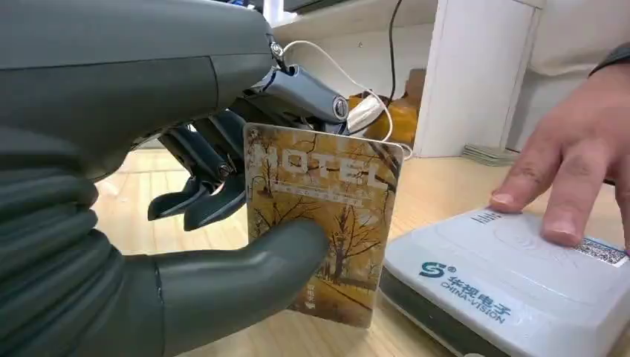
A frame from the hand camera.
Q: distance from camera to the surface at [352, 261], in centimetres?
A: 13.7cm.
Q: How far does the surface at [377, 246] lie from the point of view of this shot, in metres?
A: 0.132m.
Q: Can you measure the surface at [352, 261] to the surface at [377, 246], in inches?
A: 0.5in.
